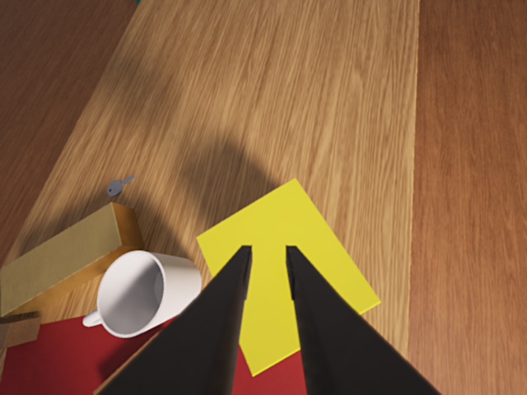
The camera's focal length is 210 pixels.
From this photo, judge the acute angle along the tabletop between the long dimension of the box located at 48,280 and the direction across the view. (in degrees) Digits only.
28
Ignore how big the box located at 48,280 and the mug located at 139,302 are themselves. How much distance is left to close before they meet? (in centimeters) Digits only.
3.7
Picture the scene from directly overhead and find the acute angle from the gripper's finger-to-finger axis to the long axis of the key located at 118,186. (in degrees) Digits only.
38
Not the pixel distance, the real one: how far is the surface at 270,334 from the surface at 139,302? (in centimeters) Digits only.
17.0
